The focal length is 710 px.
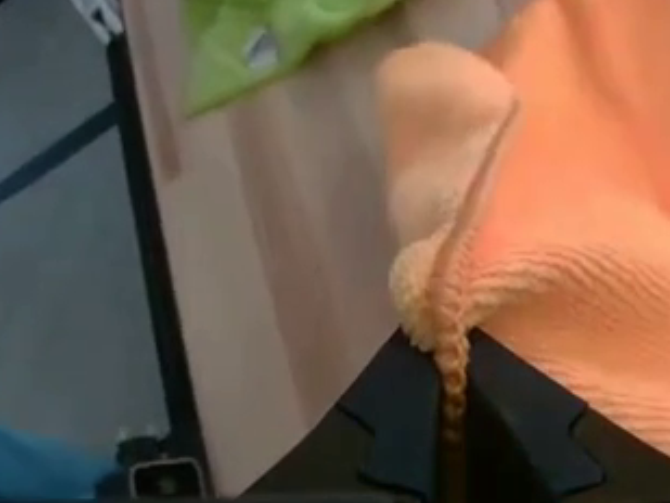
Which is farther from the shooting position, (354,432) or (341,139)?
(341,139)

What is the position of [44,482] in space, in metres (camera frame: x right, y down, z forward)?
(-0.368, 0.294, 0.936)

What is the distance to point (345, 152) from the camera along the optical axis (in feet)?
1.213

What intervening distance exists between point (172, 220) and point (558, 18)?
24.7 cm

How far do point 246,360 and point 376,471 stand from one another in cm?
32.3

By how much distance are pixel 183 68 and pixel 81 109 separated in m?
1.523

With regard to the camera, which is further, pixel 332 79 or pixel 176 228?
pixel 176 228

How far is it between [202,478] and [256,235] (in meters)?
0.128

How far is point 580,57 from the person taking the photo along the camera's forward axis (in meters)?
0.298

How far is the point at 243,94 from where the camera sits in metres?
0.416

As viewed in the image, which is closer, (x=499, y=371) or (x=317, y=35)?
(x=499, y=371)

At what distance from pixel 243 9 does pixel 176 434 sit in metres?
0.240

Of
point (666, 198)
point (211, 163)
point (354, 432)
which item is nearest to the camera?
point (354, 432)

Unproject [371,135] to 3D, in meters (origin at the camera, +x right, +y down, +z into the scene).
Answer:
(0.020, -0.060, 0.363)

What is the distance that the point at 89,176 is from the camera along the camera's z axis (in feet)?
5.819

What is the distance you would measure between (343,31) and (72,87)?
5.573 ft

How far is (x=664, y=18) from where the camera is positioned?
288 millimetres

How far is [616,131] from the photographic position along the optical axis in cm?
28.6

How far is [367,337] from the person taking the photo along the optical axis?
0.343m

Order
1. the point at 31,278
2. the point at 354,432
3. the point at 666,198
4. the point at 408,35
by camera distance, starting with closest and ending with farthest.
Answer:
the point at 354,432 < the point at 666,198 < the point at 408,35 < the point at 31,278

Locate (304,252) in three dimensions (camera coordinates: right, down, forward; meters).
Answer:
(-0.015, 0.000, 0.372)

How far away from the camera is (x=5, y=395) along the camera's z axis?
1766 millimetres

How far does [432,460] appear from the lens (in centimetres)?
6.5
